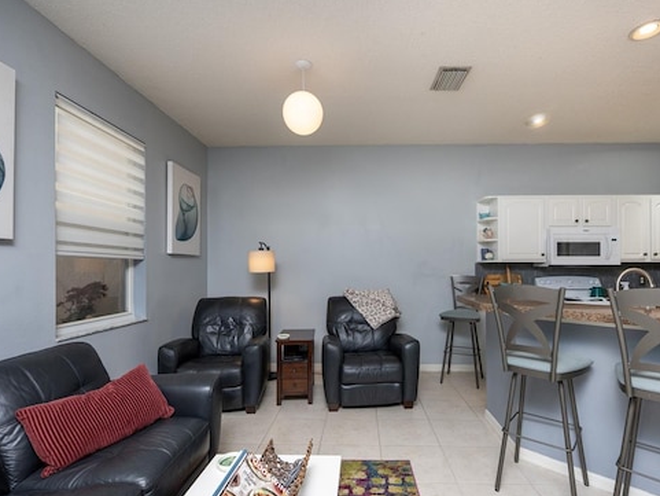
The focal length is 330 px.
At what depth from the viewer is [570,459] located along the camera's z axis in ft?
5.29

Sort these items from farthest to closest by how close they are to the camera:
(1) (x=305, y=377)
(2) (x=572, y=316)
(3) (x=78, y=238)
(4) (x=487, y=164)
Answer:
(4) (x=487, y=164)
(1) (x=305, y=377)
(3) (x=78, y=238)
(2) (x=572, y=316)

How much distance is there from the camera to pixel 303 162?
4.33 metres

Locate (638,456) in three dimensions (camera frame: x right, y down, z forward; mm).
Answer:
(1715, 1156, 1650)

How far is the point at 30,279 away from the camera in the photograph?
6.58 feet

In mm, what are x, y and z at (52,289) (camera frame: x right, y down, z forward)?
(-1652, 257, 2139)

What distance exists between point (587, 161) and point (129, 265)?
17.2 feet

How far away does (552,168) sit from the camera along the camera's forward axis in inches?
159

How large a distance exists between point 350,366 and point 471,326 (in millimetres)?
1679

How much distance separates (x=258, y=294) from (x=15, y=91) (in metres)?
2.87

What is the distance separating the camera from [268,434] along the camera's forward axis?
2592 mm

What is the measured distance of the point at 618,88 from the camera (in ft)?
8.78

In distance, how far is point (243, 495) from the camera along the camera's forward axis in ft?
3.72

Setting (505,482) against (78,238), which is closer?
(505,482)

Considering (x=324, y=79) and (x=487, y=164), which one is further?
(x=487, y=164)

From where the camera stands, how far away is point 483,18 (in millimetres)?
1963

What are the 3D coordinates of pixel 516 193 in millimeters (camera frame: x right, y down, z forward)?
(2386, -688, 4073)

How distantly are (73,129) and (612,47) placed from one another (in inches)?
143

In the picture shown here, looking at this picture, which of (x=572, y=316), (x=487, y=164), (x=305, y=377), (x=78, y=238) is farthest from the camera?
(x=487, y=164)

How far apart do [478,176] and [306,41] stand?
2822 millimetres

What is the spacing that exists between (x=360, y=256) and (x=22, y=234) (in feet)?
10.1

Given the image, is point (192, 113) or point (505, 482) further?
point (192, 113)

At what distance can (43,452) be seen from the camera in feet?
4.87
